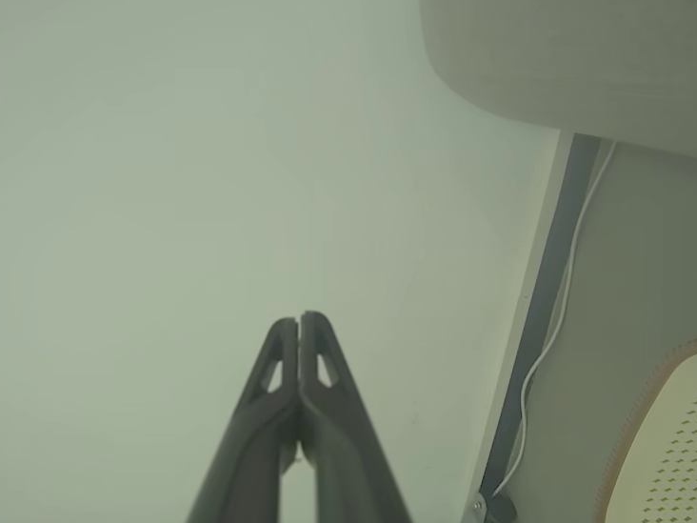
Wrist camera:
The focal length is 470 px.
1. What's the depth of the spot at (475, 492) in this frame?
about 100.5 cm
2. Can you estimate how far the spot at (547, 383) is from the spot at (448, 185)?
about 41.4 cm
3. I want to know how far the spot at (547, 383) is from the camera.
about 87.6 cm
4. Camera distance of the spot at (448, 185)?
about 75.7 cm
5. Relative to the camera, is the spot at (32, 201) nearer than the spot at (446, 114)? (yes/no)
yes
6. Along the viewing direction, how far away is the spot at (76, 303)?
about 67.7 cm
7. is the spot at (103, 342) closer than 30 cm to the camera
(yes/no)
no
